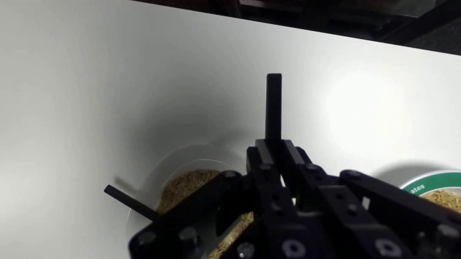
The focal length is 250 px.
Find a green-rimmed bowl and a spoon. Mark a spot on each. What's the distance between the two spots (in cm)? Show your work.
Green-rimmed bowl: at (432, 182), depth ≈ 27.3 cm
Spoon: at (273, 104), depth ≈ 16.6 cm
Offset across the image ≈ 21.0 cm
Depth offset = 27.3 - 16.6 = 10.7 cm
Total distance = √(offset across the image² + depth offset²) = √(21.0² + 10.7²) = 23.6 cm
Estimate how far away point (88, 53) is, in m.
0.372
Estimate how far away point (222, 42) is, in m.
0.344
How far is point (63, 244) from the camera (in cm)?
39.5
